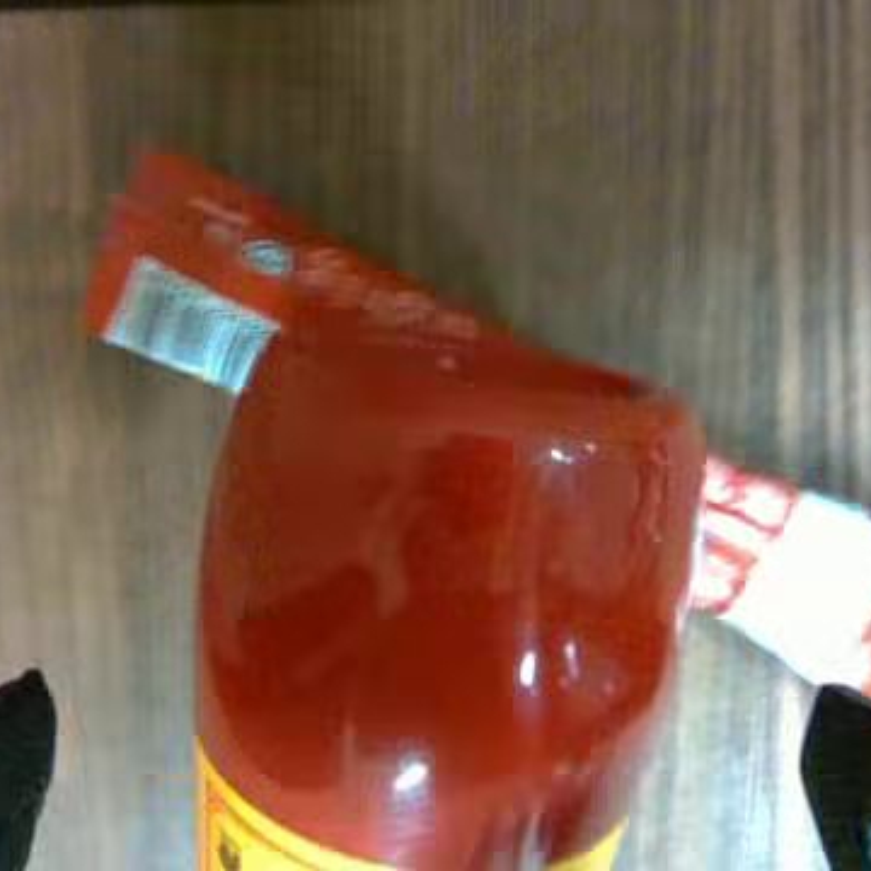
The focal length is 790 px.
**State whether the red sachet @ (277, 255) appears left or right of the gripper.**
left

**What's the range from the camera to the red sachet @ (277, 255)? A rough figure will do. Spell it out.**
twelve centimetres

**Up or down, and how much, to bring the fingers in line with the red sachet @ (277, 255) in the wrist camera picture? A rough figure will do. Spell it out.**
four centimetres up

